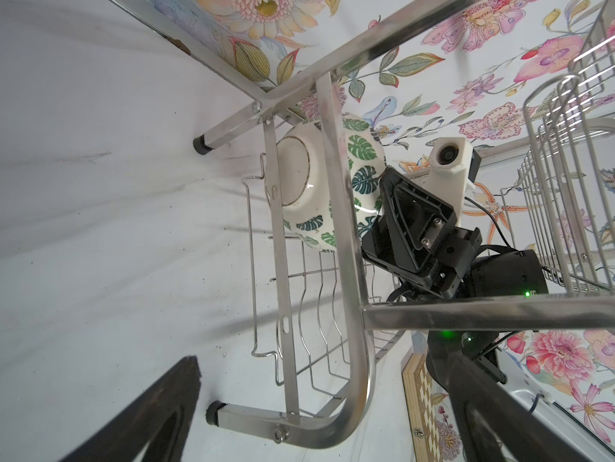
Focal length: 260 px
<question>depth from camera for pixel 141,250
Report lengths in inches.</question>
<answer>8.1</answer>
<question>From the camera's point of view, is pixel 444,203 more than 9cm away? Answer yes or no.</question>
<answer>Yes.</answer>
